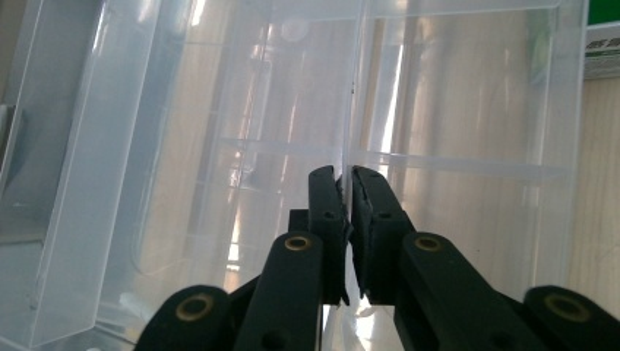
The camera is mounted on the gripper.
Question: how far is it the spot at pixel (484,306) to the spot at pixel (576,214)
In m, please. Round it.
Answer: About 0.24 meters, straight-line.

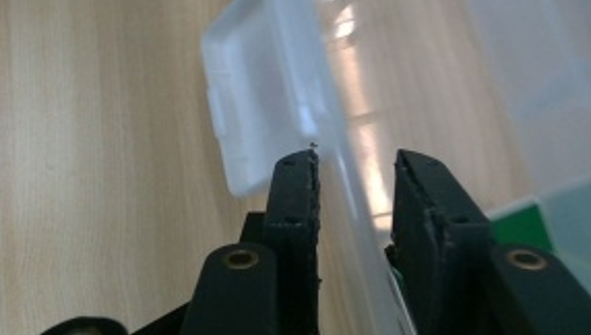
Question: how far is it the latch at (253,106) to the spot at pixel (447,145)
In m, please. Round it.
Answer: About 0.11 meters, straight-line.

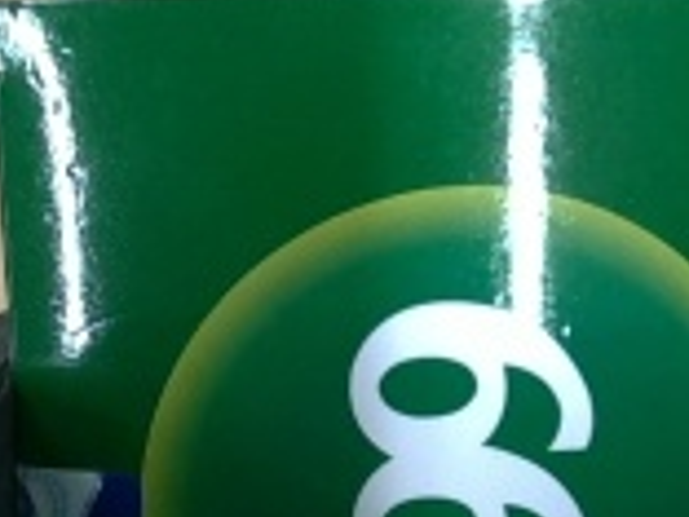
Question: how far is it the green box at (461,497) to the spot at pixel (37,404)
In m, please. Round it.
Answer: About 0.04 meters, straight-line.

